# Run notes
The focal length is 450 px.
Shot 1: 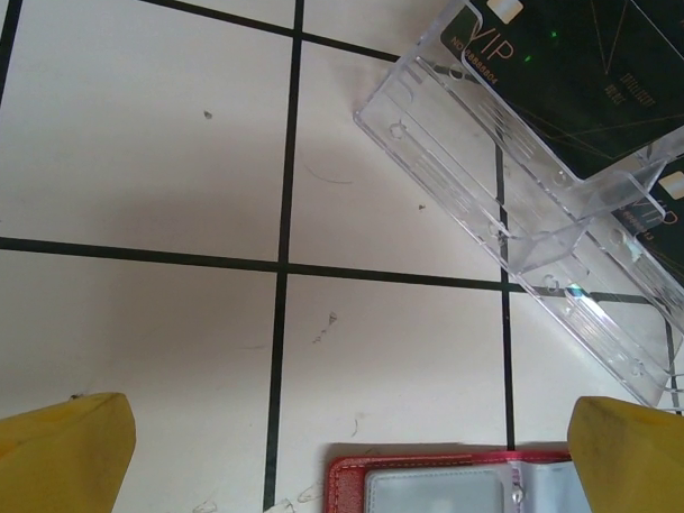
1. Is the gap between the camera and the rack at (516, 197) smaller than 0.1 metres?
no
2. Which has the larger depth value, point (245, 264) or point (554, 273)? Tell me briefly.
Looks like point (554, 273).
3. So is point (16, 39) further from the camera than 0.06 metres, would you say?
yes
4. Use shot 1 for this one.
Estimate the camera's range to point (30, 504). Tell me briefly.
Roughly 0.066 metres from the viewpoint.
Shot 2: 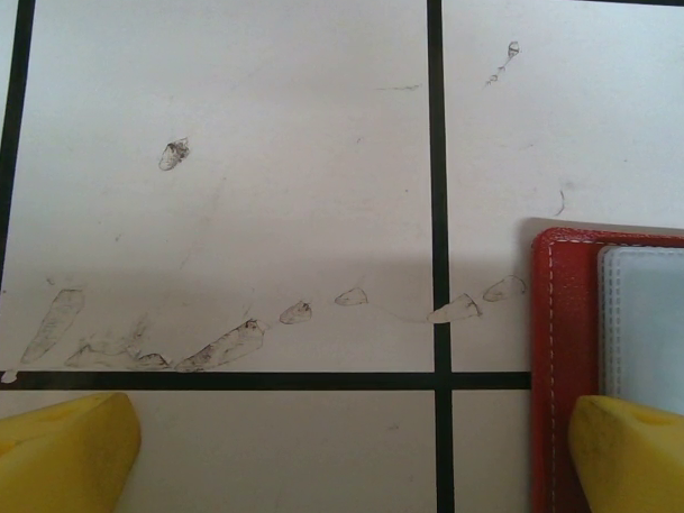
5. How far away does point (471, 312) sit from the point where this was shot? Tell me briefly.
Looks like 0.102 metres.
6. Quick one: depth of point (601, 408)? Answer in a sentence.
It's about 0.083 metres away.
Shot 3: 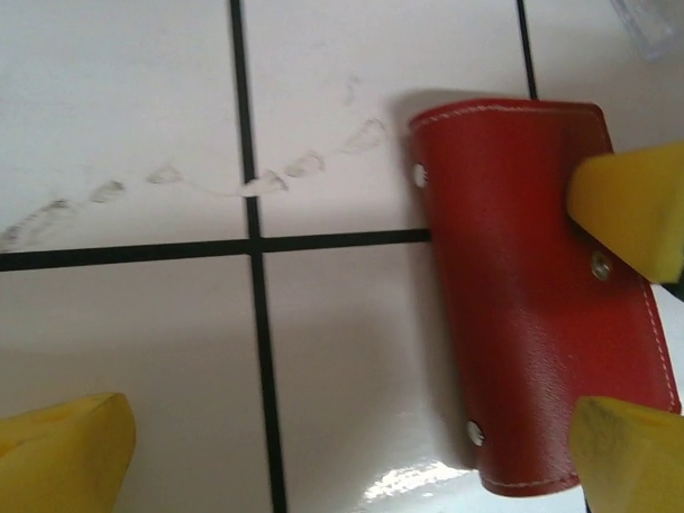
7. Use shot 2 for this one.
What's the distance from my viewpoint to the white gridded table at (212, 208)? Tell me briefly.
Somewhere near 0.102 metres.
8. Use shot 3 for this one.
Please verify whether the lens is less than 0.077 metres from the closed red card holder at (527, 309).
no
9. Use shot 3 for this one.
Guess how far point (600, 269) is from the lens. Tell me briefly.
Around 0.127 metres.
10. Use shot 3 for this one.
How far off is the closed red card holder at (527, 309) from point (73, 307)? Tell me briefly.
Roughly 0.111 metres.
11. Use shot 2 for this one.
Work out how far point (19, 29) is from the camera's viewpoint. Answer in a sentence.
Point (19, 29) sits about 0.105 metres away.
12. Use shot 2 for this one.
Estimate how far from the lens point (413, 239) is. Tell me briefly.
0.104 metres.
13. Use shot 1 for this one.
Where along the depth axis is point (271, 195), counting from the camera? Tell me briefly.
Roughly 0.170 metres.
